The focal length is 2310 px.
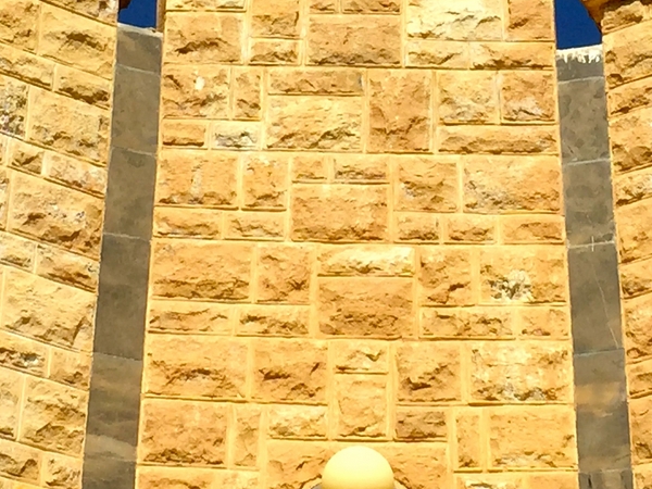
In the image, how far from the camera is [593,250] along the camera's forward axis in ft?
32.8

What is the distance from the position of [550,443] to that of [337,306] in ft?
3.54

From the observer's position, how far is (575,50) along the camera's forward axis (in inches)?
418

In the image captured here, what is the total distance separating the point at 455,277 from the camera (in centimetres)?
988

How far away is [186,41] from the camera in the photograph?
1052cm

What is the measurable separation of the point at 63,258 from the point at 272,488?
4.49 feet

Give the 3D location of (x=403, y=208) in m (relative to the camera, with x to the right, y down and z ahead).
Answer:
(0.34, -0.16, 10.06)

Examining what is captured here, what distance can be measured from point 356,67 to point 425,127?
440 mm

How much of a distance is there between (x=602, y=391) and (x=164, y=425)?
1.82 meters

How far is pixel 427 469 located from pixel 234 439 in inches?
31.3

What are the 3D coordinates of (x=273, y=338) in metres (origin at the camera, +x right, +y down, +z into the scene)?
(-0.22, 0.39, 9.71)

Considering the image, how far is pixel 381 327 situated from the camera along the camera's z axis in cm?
974

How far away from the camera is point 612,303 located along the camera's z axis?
32.4ft

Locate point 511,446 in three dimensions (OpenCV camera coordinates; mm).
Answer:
(757, 823, 9461)

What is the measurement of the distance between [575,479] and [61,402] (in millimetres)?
2111

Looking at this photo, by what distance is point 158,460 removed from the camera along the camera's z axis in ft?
30.8

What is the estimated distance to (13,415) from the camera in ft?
30.6

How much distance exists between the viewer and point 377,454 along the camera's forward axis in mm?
8967
